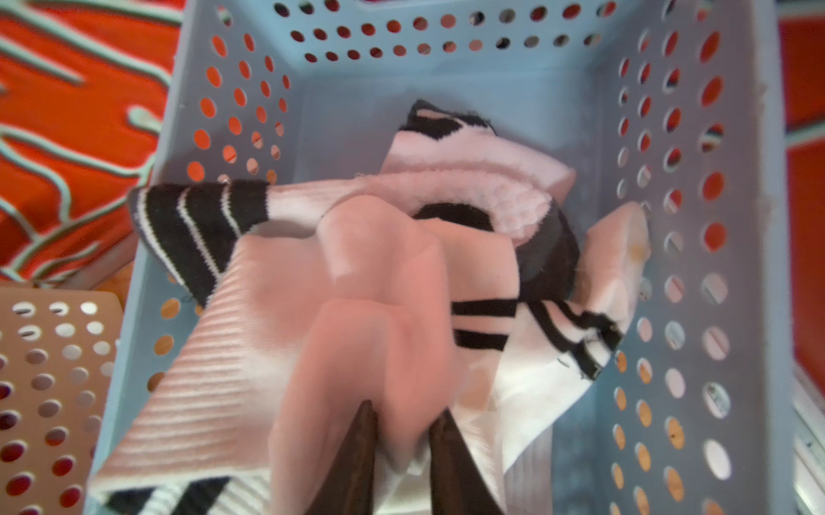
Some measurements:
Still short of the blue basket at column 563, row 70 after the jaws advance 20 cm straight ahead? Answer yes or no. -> no
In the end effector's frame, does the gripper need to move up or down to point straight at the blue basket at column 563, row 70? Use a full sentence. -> In gripper coordinates, the vertical direction toward the blue basket at column 563, row 70 is up.
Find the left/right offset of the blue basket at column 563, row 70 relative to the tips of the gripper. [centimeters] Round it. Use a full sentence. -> Compared with the fingertips, the blue basket at column 563, row 70 sits off to the side by 9 cm right.
